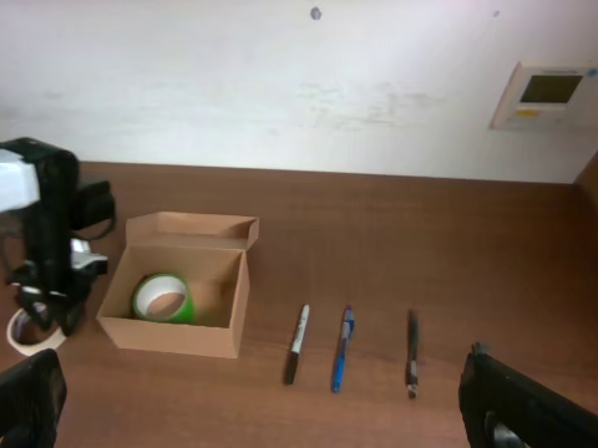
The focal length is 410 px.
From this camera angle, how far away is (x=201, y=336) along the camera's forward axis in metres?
0.558

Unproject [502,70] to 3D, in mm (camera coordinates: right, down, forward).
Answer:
(345, -262, 717)

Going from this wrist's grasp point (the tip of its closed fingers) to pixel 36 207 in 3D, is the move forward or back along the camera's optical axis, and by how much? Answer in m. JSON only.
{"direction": "forward", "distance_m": 0.360}

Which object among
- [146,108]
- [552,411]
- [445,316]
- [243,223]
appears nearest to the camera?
[552,411]

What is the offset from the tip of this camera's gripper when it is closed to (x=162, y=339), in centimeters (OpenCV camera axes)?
(-19.2, 13.5, 48.4)

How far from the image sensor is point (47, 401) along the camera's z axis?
0.084 metres

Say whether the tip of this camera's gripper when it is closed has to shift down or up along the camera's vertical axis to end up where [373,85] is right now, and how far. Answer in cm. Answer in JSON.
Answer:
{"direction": "up", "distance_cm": 28.6}

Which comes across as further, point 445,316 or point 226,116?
point 226,116

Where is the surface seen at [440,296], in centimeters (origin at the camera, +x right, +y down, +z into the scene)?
(23.5, 12.2, 70.0)

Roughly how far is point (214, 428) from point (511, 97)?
2.405 feet

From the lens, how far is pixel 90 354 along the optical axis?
23.71 inches

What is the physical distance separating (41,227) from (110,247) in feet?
0.917

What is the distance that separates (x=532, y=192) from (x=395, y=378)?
0.532 metres

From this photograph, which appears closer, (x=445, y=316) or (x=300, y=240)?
(x=445, y=316)

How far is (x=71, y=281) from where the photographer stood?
1.723 feet

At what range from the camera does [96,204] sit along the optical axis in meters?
0.547

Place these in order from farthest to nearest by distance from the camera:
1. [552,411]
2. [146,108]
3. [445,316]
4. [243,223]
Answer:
[146,108] → [243,223] → [445,316] → [552,411]

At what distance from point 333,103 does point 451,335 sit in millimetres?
455

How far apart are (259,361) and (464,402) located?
21.51 inches

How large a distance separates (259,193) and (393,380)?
44.4 cm

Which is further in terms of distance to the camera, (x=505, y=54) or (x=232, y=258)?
(x=505, y=54)

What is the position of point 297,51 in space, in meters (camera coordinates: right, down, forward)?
(-0.005, -0.299, 0.701)

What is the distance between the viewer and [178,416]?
551 mm

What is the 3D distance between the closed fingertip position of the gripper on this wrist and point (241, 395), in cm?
53.1

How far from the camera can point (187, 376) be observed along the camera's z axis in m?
0.589

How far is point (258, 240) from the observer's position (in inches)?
30.17

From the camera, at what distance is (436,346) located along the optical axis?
639 mm
